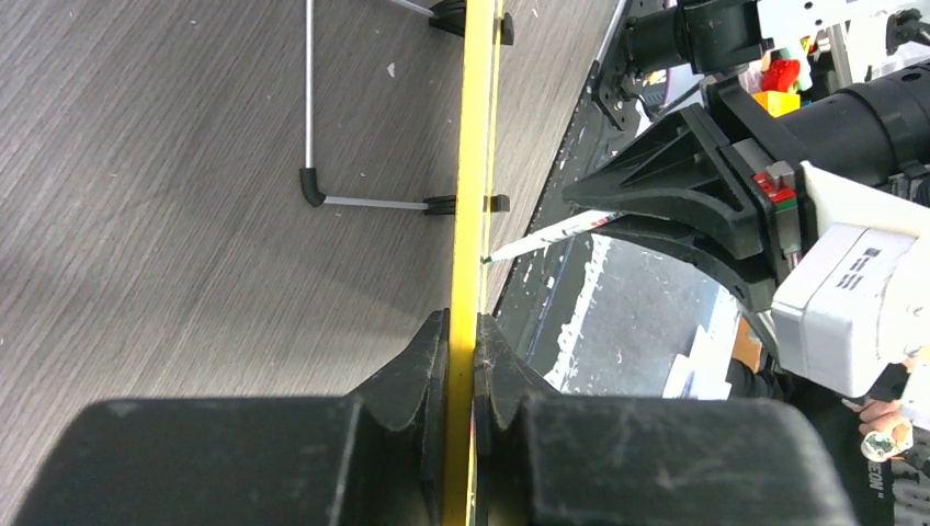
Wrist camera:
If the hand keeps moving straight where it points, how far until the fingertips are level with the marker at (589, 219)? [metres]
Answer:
approx. 0.108 m
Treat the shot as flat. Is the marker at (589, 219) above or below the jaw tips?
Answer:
above
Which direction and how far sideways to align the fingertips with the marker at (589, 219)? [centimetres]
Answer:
right by 7.3 cm
